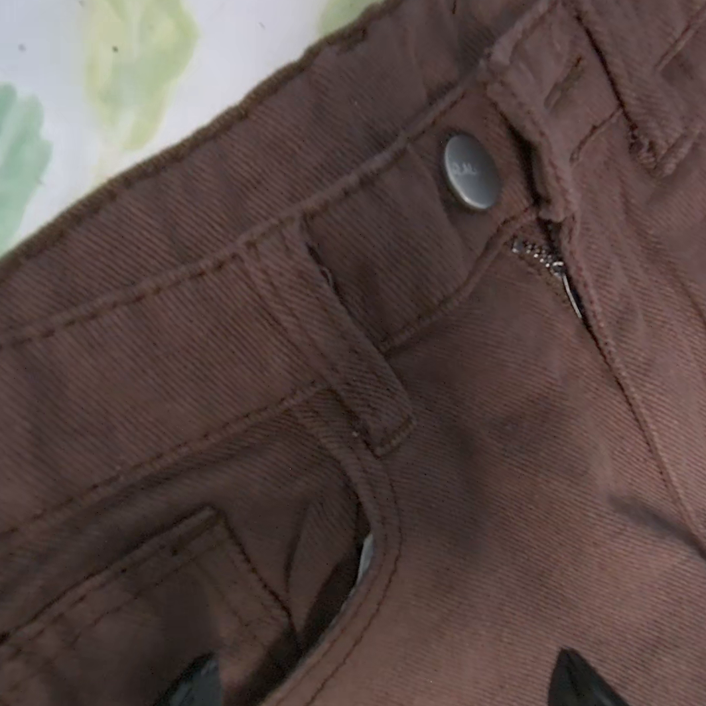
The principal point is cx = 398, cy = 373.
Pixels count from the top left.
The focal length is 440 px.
Input: If the gripper's fingertips are the origin and the axes are the camera's (x forward, y right, z up), what are the zip's coordinates in inches?
Output: [1.0, 1.8, 3.5]
Input: How far is the metal button from the fingertips along the camera's axes (x forward, y right, z up)? Express x, y, z in inches as the signed offset from the fingertips to it.
Output: [0.7, 0.9, 4.2]
